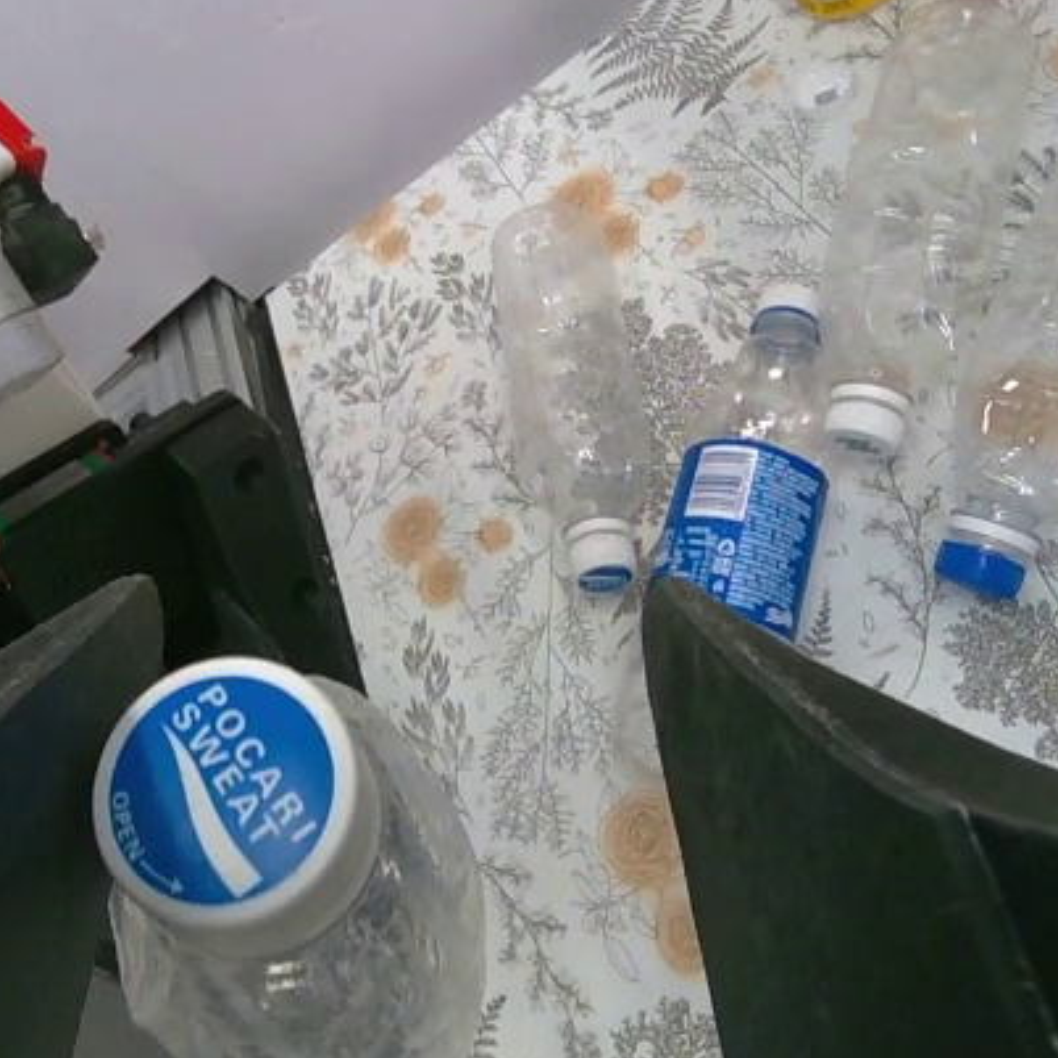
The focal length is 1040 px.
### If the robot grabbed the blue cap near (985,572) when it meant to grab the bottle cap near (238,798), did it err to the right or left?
Right.

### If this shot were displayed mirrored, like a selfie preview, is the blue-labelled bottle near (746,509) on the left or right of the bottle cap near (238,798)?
Left.

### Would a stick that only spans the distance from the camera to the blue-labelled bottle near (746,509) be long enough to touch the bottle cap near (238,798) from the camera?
Yes.

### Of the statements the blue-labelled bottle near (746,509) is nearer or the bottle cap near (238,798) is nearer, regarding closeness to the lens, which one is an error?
The blue-labelled bottle is nearer.

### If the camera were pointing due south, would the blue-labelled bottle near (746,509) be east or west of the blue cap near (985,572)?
East.

